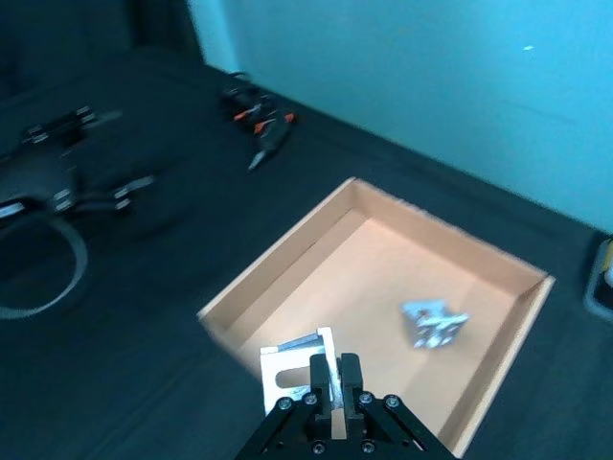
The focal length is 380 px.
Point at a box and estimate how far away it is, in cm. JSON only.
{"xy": [367, 253], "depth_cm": 37.3}
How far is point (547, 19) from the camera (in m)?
0.524
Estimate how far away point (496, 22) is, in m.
0.568
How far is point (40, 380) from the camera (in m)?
0.302
